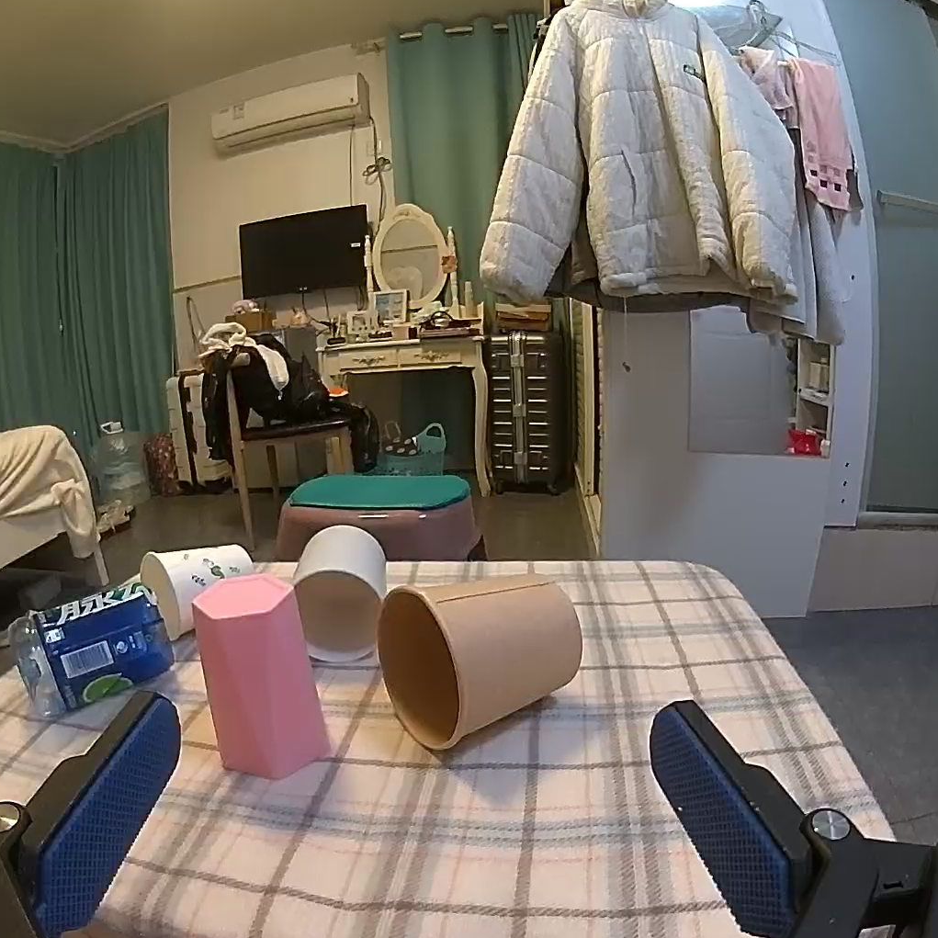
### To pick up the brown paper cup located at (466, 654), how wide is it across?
73 mm

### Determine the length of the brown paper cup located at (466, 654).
114 mm

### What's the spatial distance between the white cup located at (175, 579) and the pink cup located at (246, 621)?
174 mm

